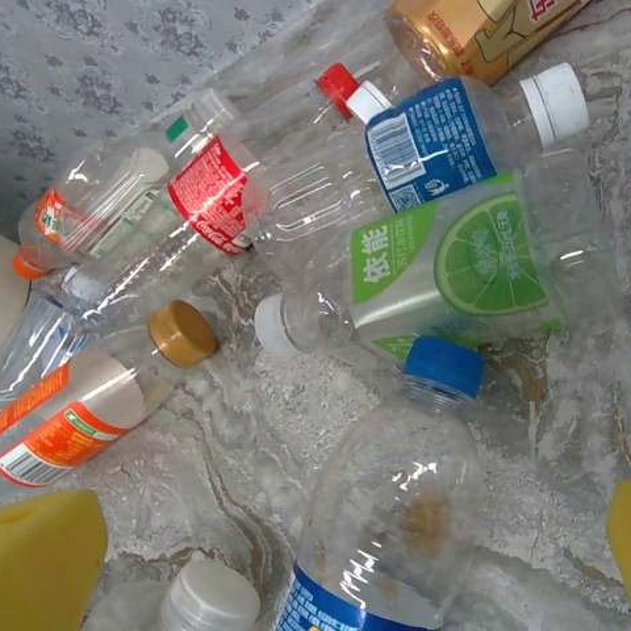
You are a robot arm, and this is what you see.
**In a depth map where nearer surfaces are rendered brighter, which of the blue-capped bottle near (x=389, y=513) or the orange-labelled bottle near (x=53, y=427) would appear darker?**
The orange-labelled bottle.

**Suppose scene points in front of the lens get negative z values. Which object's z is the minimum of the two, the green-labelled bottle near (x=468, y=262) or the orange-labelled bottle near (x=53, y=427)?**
The orange-labelled bottle.

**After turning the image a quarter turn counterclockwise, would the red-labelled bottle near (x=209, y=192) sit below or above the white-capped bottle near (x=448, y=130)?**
Below.

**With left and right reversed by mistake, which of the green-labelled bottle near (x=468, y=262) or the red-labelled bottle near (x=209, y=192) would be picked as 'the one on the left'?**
The green-labelled bottle.

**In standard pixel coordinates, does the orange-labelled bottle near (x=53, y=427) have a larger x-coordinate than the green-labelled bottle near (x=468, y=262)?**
No.

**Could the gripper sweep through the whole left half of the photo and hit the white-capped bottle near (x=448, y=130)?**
No.

